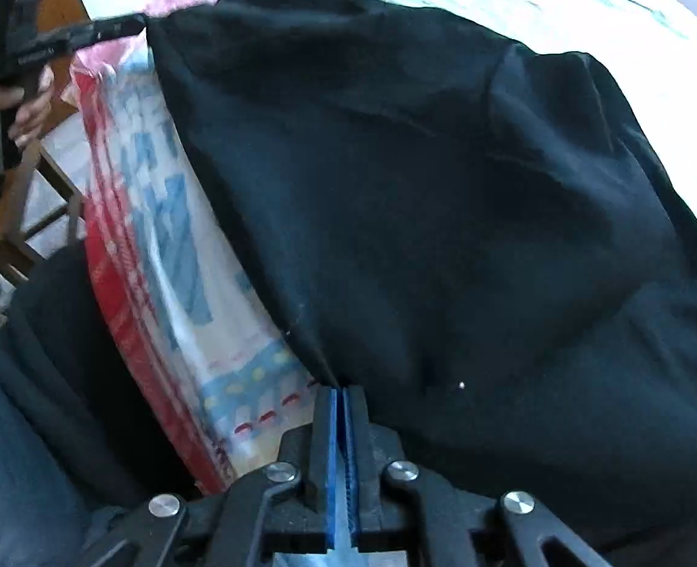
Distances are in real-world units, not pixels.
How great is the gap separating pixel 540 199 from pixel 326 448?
0.432 feet

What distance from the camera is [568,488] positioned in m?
0.11

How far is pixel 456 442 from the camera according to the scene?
125mm

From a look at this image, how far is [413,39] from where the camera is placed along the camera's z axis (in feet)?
0.61

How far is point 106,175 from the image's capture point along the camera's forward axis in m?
0.21

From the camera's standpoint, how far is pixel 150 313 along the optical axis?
169 mm

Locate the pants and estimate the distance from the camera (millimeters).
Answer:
(421,197), 157 millimeters

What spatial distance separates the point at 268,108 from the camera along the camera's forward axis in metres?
0.19

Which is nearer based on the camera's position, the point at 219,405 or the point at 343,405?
the point at 343,405

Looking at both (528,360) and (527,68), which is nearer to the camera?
(528,360)

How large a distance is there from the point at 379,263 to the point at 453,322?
0.04 meters

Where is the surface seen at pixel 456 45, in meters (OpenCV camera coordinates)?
(0.065, -0.142, 0.184)

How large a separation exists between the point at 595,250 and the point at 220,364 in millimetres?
170

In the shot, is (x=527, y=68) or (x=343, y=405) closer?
(x=343, y=405)

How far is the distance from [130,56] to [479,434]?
1.360 feet

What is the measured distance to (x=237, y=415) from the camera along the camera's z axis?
0.14 m

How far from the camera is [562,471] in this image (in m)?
0.11

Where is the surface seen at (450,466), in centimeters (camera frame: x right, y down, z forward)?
(3.9, 6.8, 12.5)
